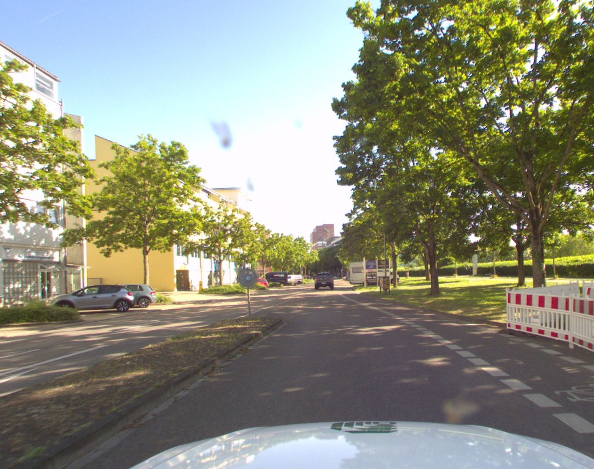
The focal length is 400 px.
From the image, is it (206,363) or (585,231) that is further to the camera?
(585,231)

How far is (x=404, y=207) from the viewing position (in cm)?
1992

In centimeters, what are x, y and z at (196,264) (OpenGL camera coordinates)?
(-1266, -413, -5534)

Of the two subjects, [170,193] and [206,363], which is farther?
[170,193]

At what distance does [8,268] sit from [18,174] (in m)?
13.3

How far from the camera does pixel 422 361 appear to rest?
656 centimetres

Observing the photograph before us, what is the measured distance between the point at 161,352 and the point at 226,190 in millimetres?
75458

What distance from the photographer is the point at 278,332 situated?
10.7 meters

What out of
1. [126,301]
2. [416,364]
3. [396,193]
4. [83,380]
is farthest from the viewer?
[126,301]

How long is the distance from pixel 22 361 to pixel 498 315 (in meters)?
12.5

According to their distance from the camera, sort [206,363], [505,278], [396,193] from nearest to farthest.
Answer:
[206,363] < [396,193] < [505,278]

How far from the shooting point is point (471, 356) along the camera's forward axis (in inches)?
264

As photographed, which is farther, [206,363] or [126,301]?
[126,301]

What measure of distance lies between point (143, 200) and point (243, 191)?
53447mm

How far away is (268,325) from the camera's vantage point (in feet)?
36.0

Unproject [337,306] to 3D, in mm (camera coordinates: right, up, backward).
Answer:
(2125, -3530, -19579)

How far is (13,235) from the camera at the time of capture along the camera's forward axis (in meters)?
27.7

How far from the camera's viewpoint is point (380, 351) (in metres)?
7.42

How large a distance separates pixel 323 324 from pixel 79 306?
15.4 metres

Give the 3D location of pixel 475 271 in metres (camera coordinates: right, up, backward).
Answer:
(26.37, -5.24, -55.48)

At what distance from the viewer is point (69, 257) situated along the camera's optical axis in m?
33.7

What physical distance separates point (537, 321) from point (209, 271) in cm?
5350

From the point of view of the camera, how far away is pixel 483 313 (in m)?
12.8
